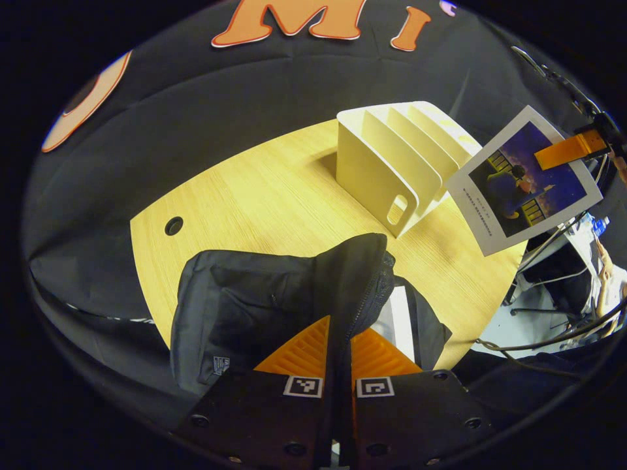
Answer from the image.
the white bookshelf at [397, 163]/the black schoolbag at [256, 300] farther from lens = the white bookshelf
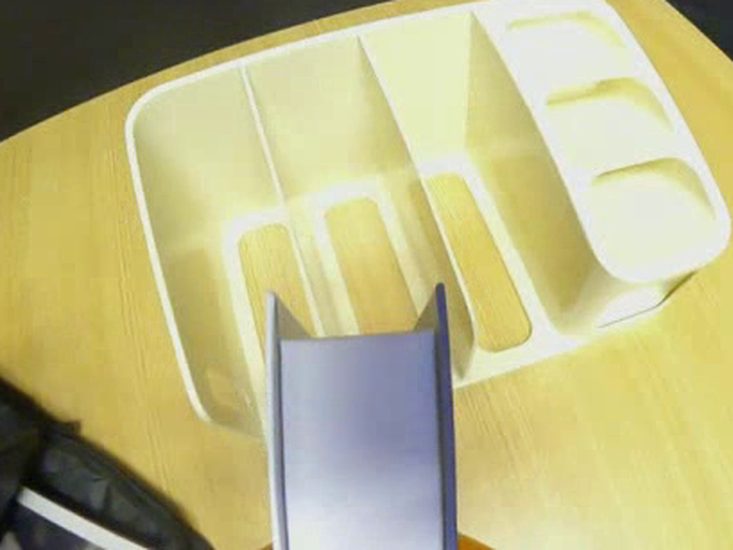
the table at [635, 436]/pixel [336, 262] farther from lens = pixel [336, 262]
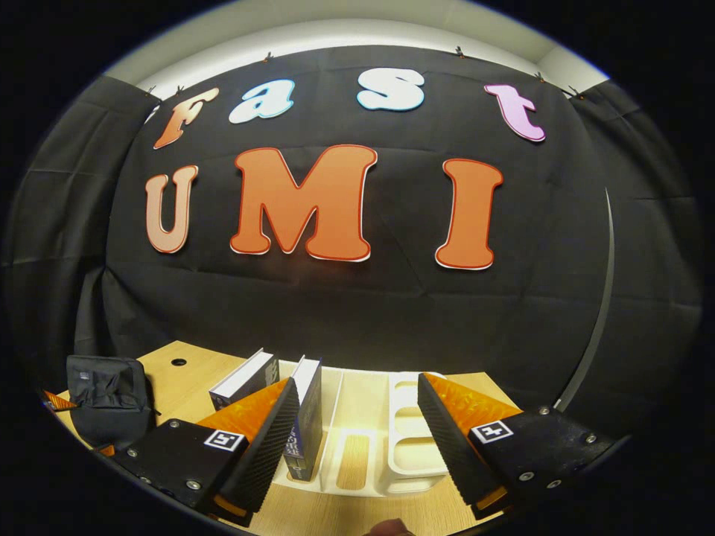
pixel [305, 376]/the black cloth wall at [347, 312] farther from lens = the black cloth wall at [347, 312]
